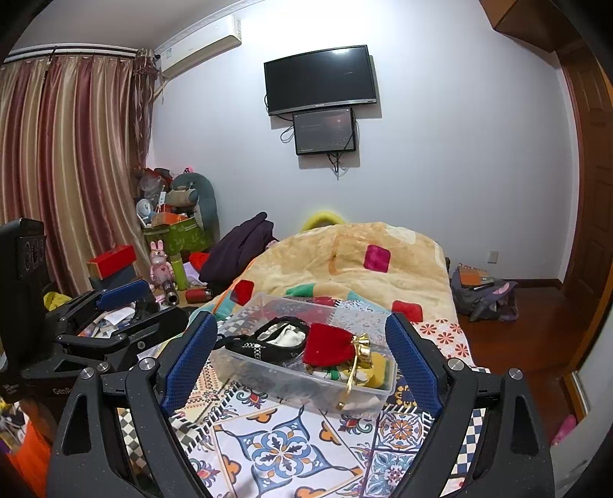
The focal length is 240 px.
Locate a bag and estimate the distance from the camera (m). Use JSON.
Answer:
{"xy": [482, 295], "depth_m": 1.057}

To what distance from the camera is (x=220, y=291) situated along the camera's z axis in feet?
3.205

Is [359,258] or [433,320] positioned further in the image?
[359,258]

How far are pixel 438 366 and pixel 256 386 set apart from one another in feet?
0.983

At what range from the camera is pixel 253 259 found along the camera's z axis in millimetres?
942

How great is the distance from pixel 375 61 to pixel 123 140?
212.1 centimetres

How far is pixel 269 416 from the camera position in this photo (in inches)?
10.38

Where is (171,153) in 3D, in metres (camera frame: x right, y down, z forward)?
(-1.214, -0.950, 1.857)

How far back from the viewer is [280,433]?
237mm

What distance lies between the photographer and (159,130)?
1.808m

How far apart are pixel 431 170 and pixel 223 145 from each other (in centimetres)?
153.9

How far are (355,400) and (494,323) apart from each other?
1.400 meters

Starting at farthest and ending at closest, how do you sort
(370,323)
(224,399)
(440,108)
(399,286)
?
(440,108)
(399,286)
(370,323)
(224,399)

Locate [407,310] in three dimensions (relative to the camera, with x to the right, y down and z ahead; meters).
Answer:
(0.284, 0.147, 0.567)

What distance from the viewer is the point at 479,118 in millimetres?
1016

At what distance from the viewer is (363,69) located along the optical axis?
3.617 ft

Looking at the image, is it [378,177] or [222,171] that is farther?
[222,171]

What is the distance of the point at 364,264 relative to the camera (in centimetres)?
75.9
